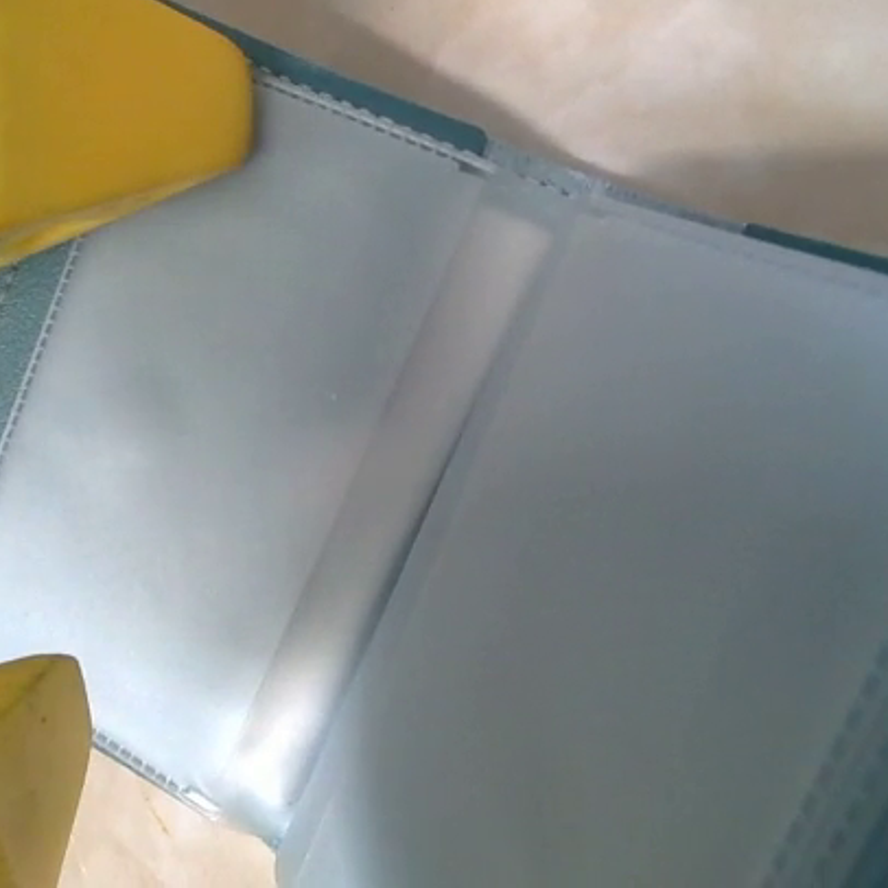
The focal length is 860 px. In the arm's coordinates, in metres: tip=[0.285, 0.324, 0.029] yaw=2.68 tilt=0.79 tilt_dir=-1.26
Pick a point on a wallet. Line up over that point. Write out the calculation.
Wallet: pixel (491, 517)
Going straight down, the gripper lands at: (420, 681)
Offset right in the picture ≈ 0.009 m
Offset up in the picture ≈ 0.019 m
Picture right, in the arm's axes = (cos(yaw), sin(yaw)) = (cos(2.68), sin(2.68)) = (-0.895, 0.445)
Picture up, in the arm's axes = (-sin(yaw), cos(yaw)) = (-0.445, -0.895)
Move = offset right × picture right + offset up × picture up = 0.009 × (-0.895, 0.445) + 0.019 × (-0.445, -0.895) = (-0.017, -0.013) m
Goal = tip + move = (0.285, 0.324) + (-0.017, -0.013) = (0.268, 0.311) m
Length of the move = √((-0.017)² + (-0.013)²) = 0.021 m
Already lined up (within 0.02 m)? 0.021 ≥ 0.02, so no
